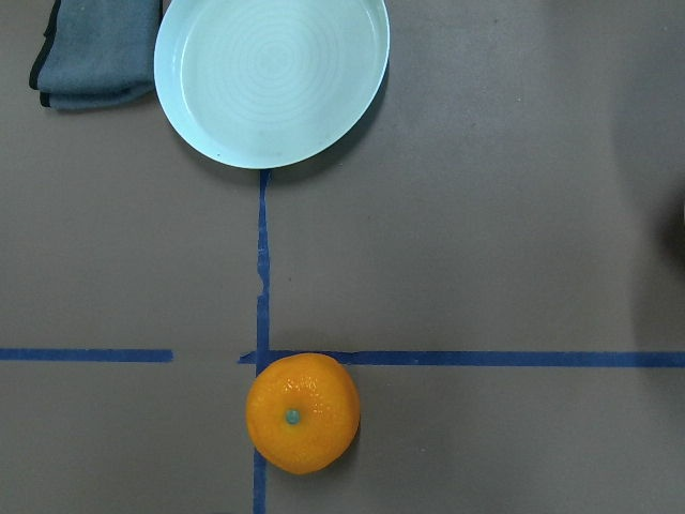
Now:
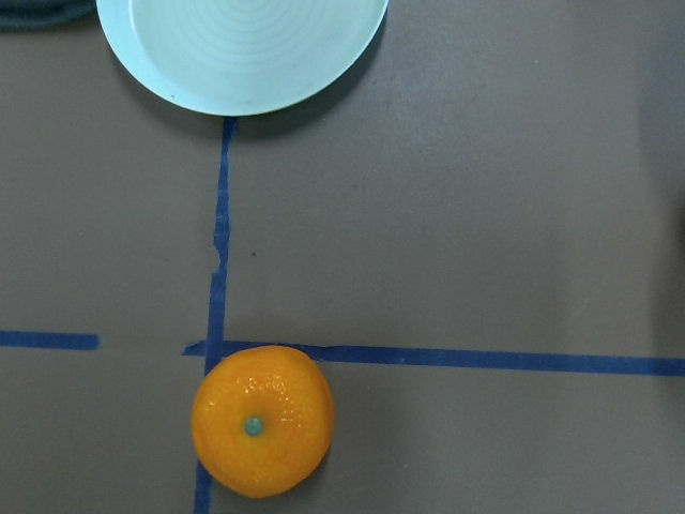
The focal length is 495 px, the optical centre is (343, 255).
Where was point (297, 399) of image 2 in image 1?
[325, 395]
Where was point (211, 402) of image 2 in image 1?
[259, 398]
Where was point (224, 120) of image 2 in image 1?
[260, 171]
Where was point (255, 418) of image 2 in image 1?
[293, 410]
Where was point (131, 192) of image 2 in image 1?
[191, 233]
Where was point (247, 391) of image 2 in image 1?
[286, 389]
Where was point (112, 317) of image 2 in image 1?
[182, 335]
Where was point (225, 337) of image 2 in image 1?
[270, 348]
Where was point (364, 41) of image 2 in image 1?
[369, 97]
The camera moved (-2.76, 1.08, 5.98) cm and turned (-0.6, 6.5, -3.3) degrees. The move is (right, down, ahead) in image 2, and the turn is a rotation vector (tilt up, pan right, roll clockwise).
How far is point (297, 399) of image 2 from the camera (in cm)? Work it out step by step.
Match in image 1: (325, 395)
Lens distortion: small
With the camera's turn undone = (325, 395) rotated by (0.6, -6.5, 3.3) degrees = (260, 388)
Shift in x = 260 − 297 = -37 px
Pixels from centre = 260 − 343 = -83 px
Depth = (focal length × move right − pixels from centre × move ahead) ÷ shift = (495 × (-2.76) − (-83) × 5.98) ÷ (-37) = (-1366.2 − (-496.34)) ÷ (-37) = -869.86 ÷ (-37) = 23.5 cm
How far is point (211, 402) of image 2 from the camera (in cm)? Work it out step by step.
Match in image 1: (259, 398)
Lens distortion: small
With the camera's turn undone = (259, 398) rotated by (0.6, -6.5, 3.3) degrees = (192, 389)
Shift in x = 192 − 211 = -19 px
Pixels from centre = 192 − 343 = -151 px
Depth = (focal length × move right − pixels from centre × move ahead) ÷ shift = (495 × (-2.76) − (-151) × 5.98) ÷ (-19) = (-1366.2 − (-902.98)) ÷ (-19) = -463.22 ÷ (-19) = 24.4 cm
